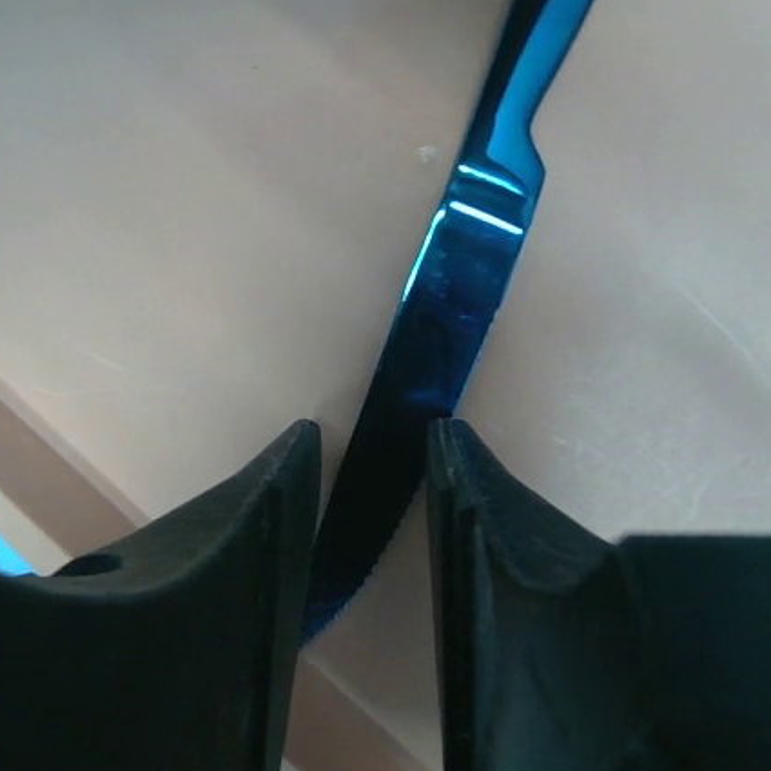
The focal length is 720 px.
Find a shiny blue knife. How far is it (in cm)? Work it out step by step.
Position in the image: (459, 276)
Endpoints: (417, 257), (505, 290)
Span in pixels = √((505 − 417)² + (290 − 257)²) = 94 px
Physical span ≈ 2.0 cm
Distance from the camera = focal length × physical span / span in pixels = 720 × 2.0 / 94 = 15.3 cm
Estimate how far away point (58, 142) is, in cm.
16.4
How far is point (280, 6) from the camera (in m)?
0.159
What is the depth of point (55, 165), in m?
0.164
